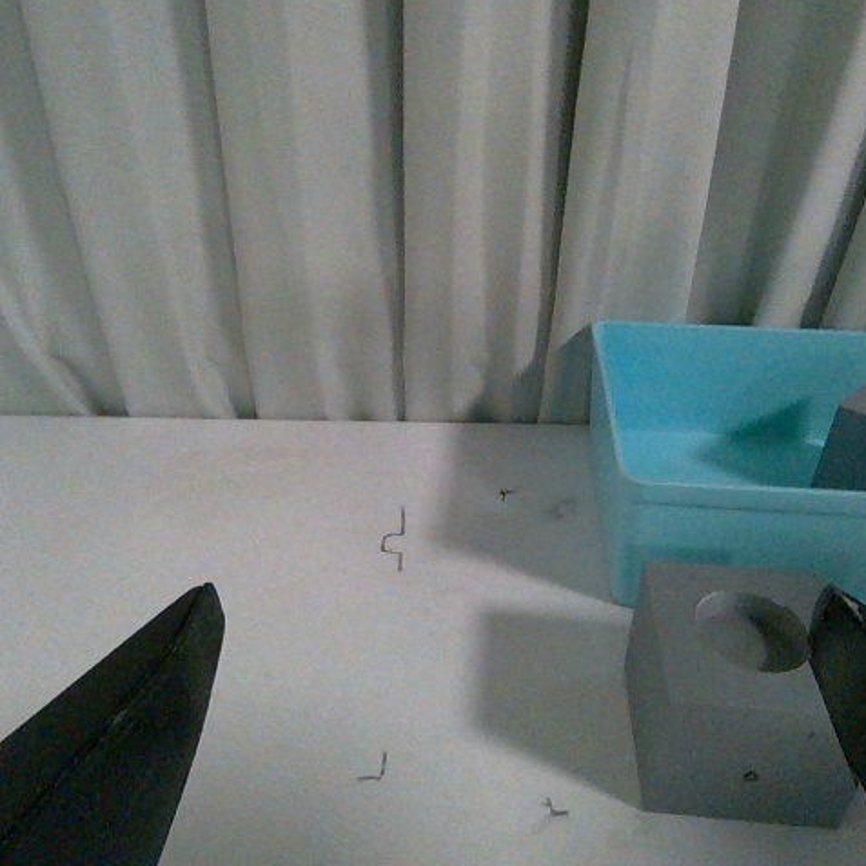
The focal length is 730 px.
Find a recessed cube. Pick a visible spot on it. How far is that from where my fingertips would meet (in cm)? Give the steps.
Where the fingertips would meet: pixel (498, 593), depth ≈ 10.2 cm
Recessed cube: pixel (736, 739), depth ≈ 31.2 cm
Ahead = object depth - fingertip depth = 31.2 - 10.2 = 21.0 cm
Right of the fingertips ≈ 12.2 cm
Down from the fingertips ≈ 10.8 cm
Total distance = √(ahead² + right² + down²) = √(21.0² + 12.2² + 10.8²) = 26.6 cm
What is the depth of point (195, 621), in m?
0.09
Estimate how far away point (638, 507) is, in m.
0.41
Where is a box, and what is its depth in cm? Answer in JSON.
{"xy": [712, 416], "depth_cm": 63.1}
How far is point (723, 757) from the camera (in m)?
0.32
